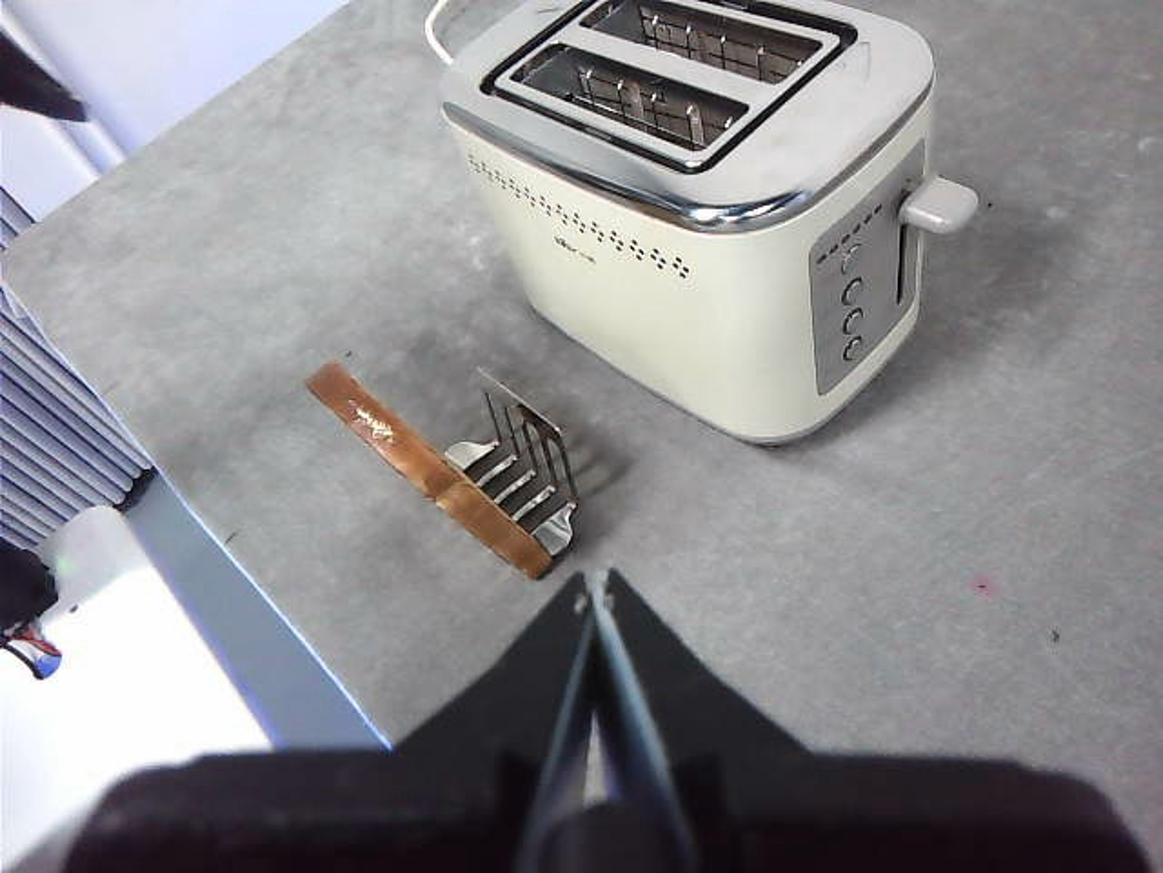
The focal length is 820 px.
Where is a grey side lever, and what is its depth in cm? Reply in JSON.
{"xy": [936, 204], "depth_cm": 36.8}
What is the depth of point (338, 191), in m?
0.743
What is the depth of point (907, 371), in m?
0.482
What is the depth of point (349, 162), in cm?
76.8
